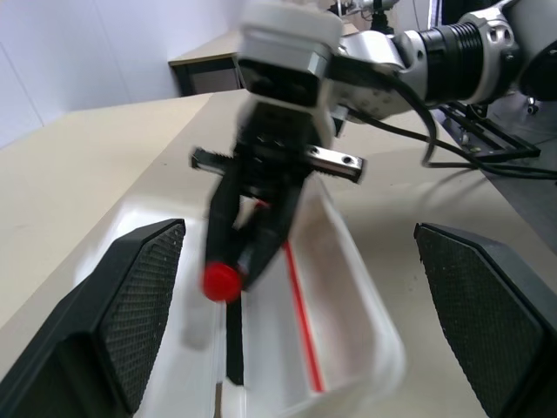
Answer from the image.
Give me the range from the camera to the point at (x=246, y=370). I'd estimate 17.0cm.
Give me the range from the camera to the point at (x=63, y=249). I'd estimate 31.5cm.
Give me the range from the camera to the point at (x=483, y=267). I'd estimate 7.0cm.
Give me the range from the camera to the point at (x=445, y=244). I'd estimate 8.6cm.
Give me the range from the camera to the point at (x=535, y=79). I'd estimate 24.7cm.
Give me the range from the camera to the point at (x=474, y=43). I'd estimate 24.6cm.
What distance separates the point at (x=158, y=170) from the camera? Looks like 44.0cm.
